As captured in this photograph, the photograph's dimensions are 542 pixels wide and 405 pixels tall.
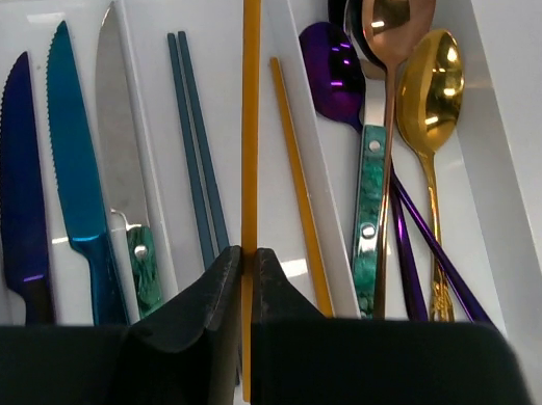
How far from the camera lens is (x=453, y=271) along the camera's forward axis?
0.229 meters

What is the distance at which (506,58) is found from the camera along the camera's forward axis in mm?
264

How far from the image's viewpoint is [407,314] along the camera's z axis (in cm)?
22.6

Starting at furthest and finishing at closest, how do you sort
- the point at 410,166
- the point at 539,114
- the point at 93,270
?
the point at 539,114 → the point at 410,166 → the point at 93,270

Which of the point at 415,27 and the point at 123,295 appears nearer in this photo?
the point at 123,295

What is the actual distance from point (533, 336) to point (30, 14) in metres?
0.311

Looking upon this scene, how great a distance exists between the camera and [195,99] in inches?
8.44

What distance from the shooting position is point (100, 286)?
19.1cm

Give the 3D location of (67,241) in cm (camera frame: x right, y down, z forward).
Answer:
(-9.9, 1.9, 19.4)

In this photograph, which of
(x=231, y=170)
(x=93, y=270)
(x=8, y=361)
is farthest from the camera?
(x=231, y=170)

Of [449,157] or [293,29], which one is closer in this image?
[293,29]

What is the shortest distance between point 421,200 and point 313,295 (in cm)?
8.4

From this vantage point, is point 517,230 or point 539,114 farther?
point 539,114

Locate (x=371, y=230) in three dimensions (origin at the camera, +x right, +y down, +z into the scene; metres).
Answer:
(0.053, 0.015, 0.216)

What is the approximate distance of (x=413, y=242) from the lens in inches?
9.08

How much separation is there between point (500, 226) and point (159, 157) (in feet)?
0.641

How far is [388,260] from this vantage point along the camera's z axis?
22.6 centimetres

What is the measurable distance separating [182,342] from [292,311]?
2.9 centimetres

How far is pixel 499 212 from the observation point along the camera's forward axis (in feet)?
0.772

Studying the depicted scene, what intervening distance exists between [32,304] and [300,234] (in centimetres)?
13.5

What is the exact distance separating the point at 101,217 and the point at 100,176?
0.84 inches

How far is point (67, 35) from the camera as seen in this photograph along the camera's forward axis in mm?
204

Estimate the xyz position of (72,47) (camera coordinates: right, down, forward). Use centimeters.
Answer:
(-10.1, -7.9, 20.5)
